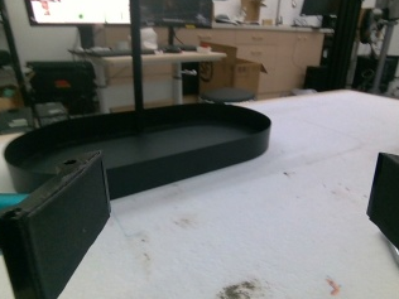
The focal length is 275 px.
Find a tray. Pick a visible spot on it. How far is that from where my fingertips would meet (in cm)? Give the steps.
Where the fingertips would meet: pixel (234, 165), depth: about 11.4 cm
Tray: pixel (196, 154), depth: about 26.4 cm
Forward = object depth - fingertip depth = 26.4 - 11.4 = 15.0 cm
Right of the fingertips: about -2.4 cm
Down from the fingertips: about -0.1 cm
Total distance = sqrt(forward^2 + right^2 + down^2) = sqrt(15.0^2 + (-2.4)^2 + (-0.1)^2) = 15.2 cm
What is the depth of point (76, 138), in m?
0.34
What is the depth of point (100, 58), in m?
1.37
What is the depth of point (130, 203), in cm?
22.9
